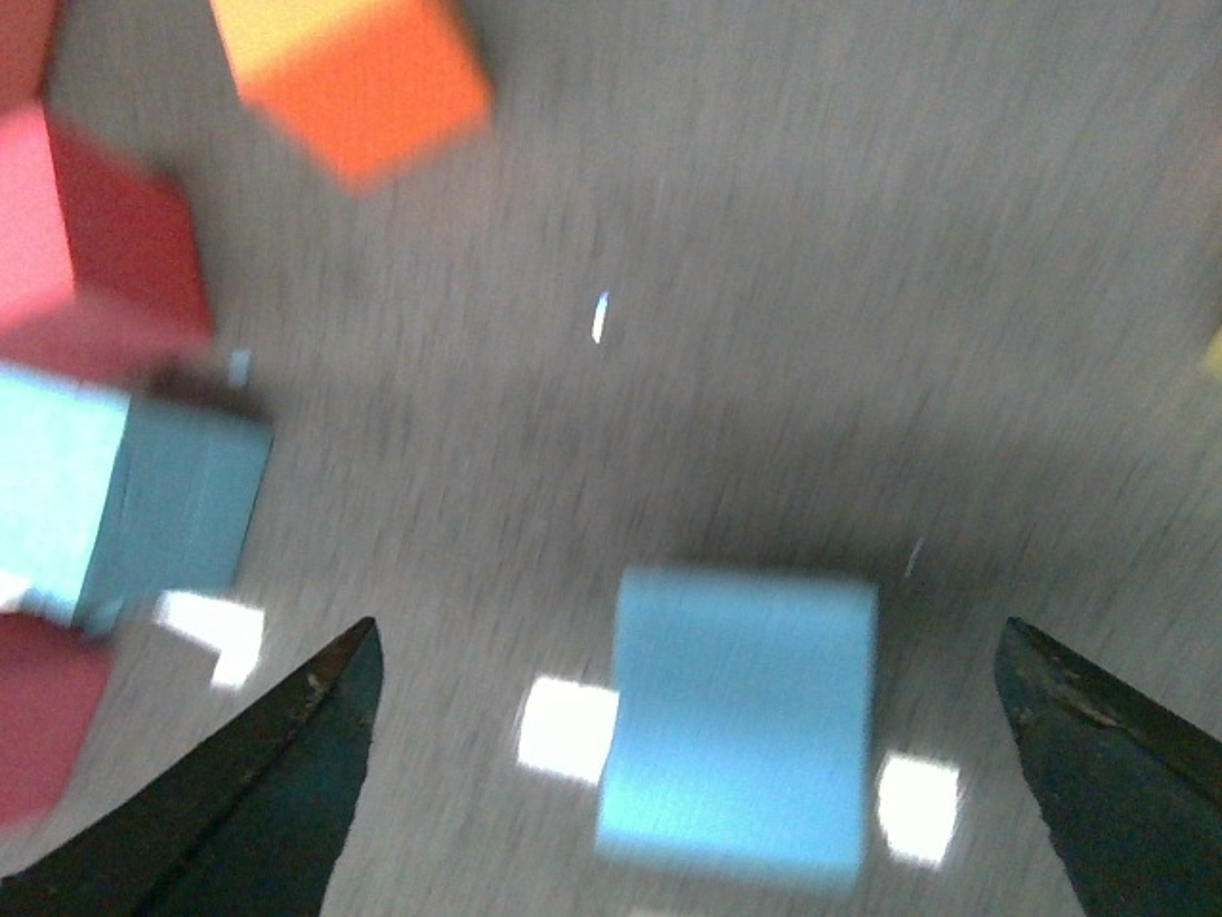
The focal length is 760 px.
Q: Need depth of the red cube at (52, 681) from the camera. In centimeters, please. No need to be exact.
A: ~24 centimeters
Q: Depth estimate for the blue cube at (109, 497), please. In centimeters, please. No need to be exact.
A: ~20 centimeters
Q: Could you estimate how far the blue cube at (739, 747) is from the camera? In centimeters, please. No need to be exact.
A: ~15 centimeters
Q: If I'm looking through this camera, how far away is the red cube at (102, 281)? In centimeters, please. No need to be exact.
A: ~23 centimeters
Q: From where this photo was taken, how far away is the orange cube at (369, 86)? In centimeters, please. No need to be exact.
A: ~22 centimeters
